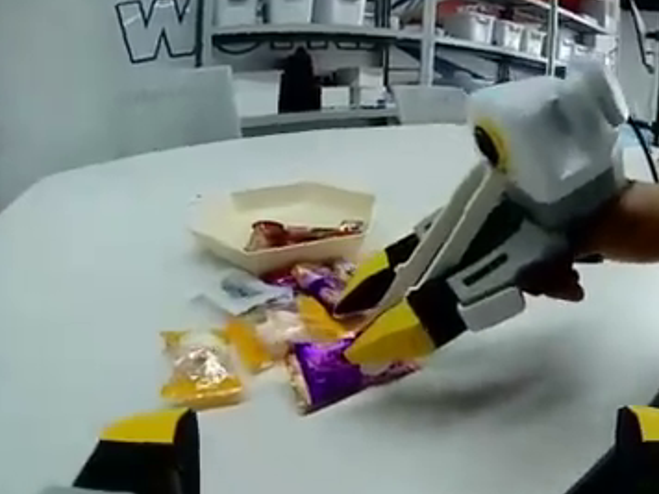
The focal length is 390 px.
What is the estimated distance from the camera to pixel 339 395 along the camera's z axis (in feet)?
0.74

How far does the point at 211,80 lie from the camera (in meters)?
1.25

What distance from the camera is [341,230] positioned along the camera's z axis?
16.32 inches

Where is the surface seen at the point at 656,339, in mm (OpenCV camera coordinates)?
(259, 78, 227)

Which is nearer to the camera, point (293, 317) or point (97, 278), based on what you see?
point (293, 317)

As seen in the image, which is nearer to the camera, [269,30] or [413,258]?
[413,258]

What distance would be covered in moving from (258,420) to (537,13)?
4.26m

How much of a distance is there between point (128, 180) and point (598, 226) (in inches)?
33.98

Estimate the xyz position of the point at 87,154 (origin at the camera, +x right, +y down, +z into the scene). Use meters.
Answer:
(-1.680, -0.602, 2.246)

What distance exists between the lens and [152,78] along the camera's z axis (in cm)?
114.5

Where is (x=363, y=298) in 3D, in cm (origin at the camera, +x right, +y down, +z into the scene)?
(2.2, 3.4, 25.3)

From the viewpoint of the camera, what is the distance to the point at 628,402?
0.18 metres

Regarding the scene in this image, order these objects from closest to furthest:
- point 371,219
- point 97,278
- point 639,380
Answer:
point 639,380
point 97,278
point 371,219

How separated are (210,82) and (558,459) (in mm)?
1396

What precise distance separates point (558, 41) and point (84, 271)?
4145 millimetres

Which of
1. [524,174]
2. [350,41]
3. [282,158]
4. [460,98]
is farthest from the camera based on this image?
[350,41]

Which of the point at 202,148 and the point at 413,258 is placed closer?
the point at 413,258

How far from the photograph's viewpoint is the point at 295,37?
8.063 feet

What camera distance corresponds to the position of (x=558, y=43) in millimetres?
3006

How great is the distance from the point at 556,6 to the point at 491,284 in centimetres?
389.9

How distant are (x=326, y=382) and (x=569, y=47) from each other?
14.215ft

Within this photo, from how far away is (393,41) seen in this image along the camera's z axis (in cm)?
271.8

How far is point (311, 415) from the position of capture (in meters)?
0.21
